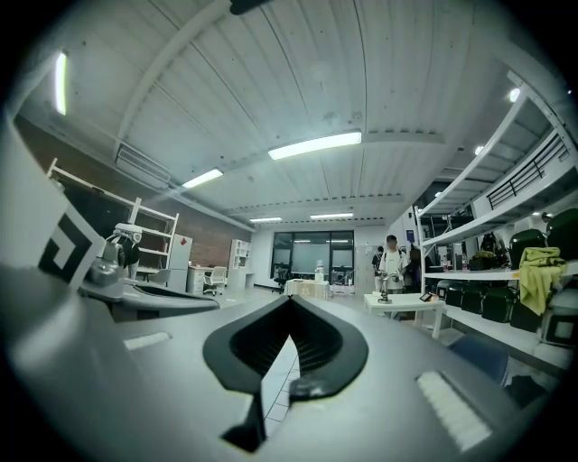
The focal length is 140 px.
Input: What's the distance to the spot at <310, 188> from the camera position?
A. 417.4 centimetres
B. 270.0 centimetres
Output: B. 270.0 centimetres
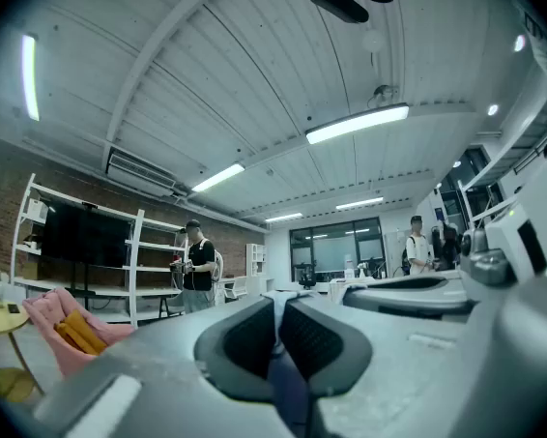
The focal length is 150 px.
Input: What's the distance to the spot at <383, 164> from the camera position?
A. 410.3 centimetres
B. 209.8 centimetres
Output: B. 209.8 centimetres
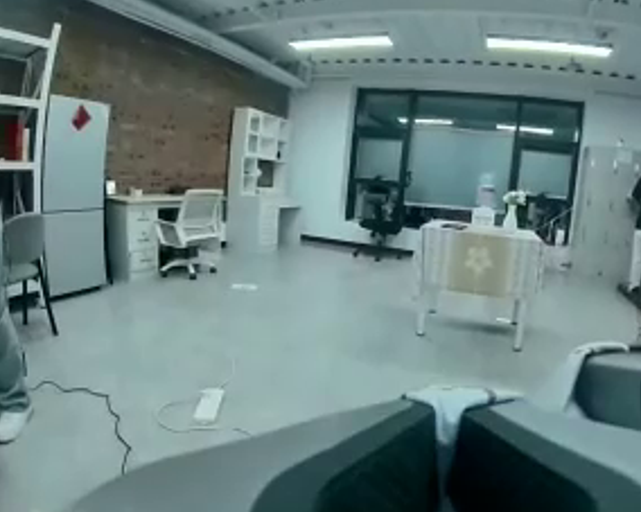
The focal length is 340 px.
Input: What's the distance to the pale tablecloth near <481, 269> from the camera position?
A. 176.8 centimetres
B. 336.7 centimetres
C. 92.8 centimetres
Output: A. 176.8 centimetres
